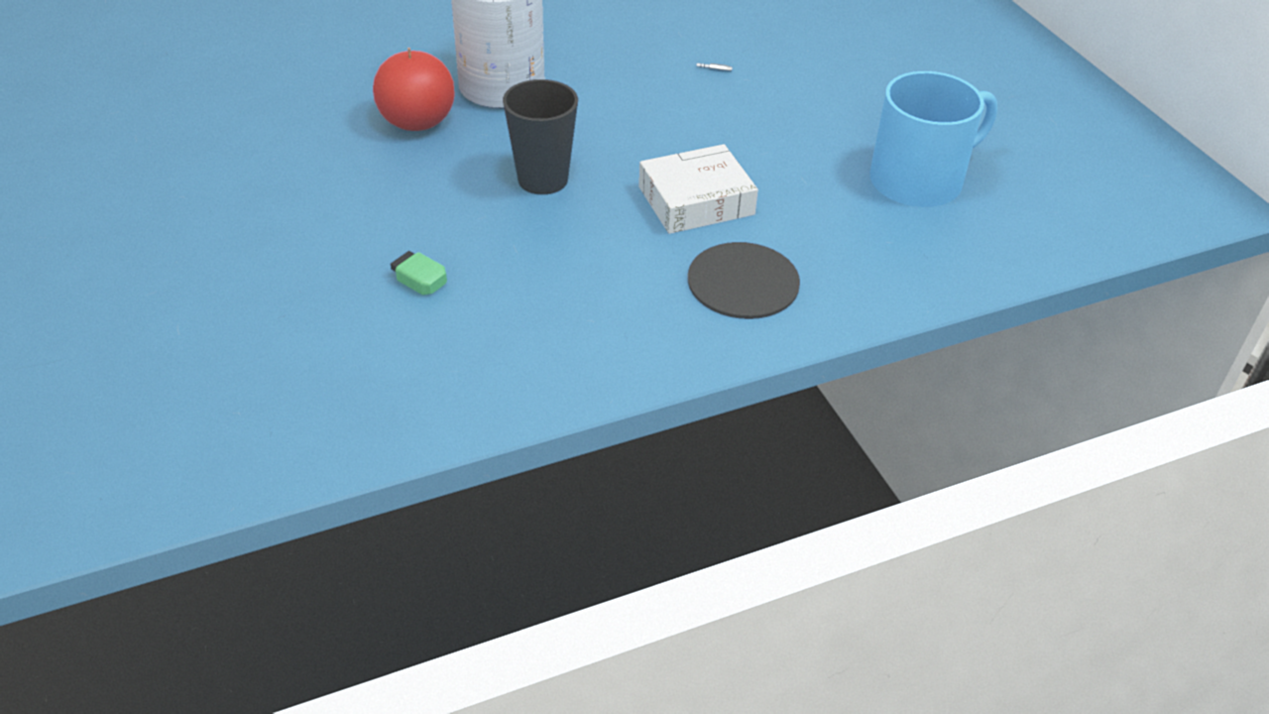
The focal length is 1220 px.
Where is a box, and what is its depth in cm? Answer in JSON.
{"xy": [697, 188], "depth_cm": 105.7}
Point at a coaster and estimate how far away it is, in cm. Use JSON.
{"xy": [744, 280], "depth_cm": 101.1}
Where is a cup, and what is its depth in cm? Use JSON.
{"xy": [541, 137], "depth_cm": 104.1}
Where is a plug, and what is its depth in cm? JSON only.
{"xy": [419, 273], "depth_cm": 98.8}
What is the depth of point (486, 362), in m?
0.94
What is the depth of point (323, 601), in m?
1.77
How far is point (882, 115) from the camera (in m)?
1.08
